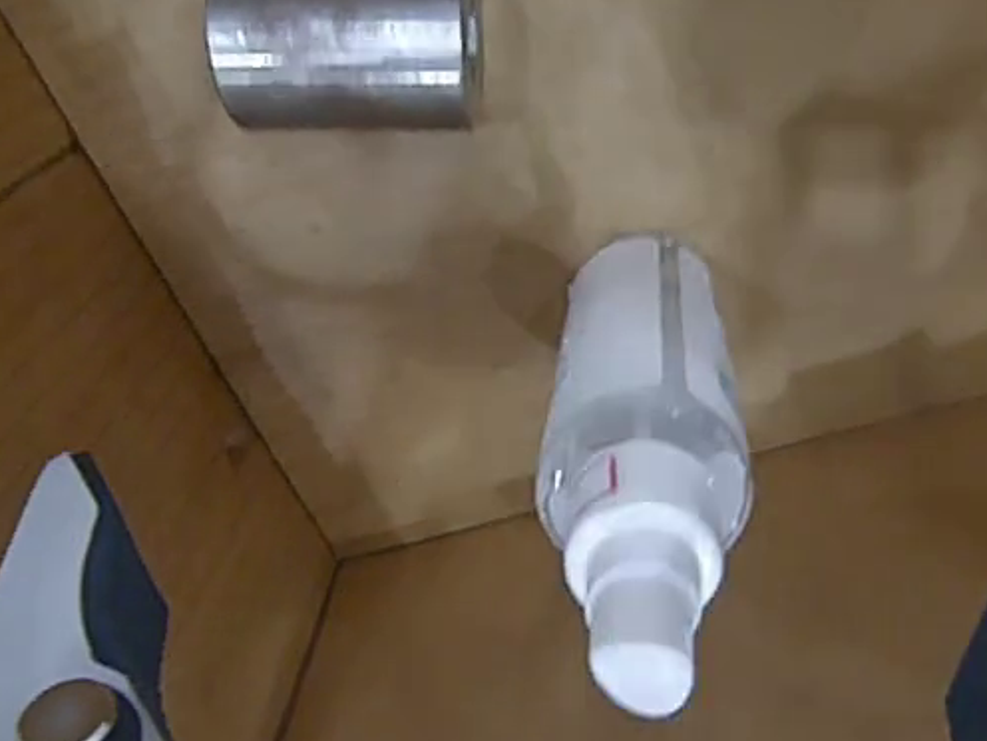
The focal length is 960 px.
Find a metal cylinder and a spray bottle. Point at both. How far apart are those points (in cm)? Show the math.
Metal cylinder: pixel (343, 34), depth ~ 19.1 cm
Spray bottle: pixel (645, 393), depth ~ 18.0 cm
Offset across the image ~ 9.4 cm
Depth offset = 19.1 - 18.0 = 1.1 cm
Straight-line distance = sqrt(offset across the image**2 + depth offset**2) = sqrt(9.4**2 + 1.1**2) = 9.5 cm
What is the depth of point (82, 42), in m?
0.222
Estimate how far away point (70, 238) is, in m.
0.223
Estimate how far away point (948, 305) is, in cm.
25.8
